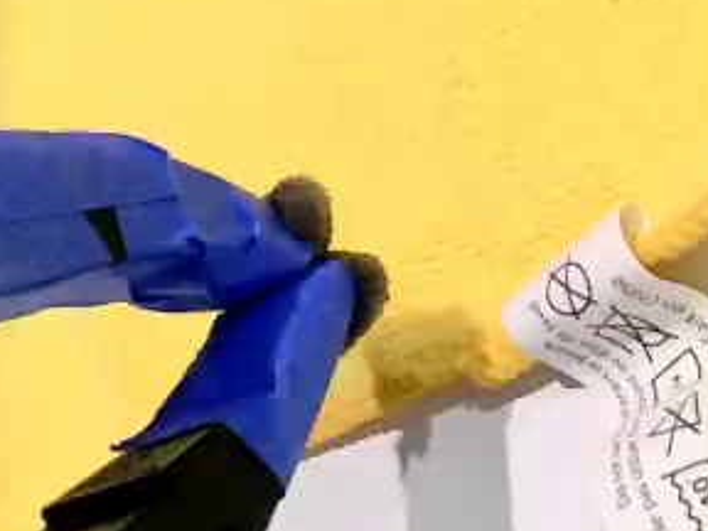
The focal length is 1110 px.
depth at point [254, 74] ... 0.21 meters.
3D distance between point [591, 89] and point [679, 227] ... 0.03 meters.
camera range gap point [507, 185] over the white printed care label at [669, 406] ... 0.02 meters.
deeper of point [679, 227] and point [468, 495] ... Point [468, 495].
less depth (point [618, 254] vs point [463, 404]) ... Point [618, 254].
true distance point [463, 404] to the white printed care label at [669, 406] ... 0.04 meters.
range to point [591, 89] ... 0.15 meters.
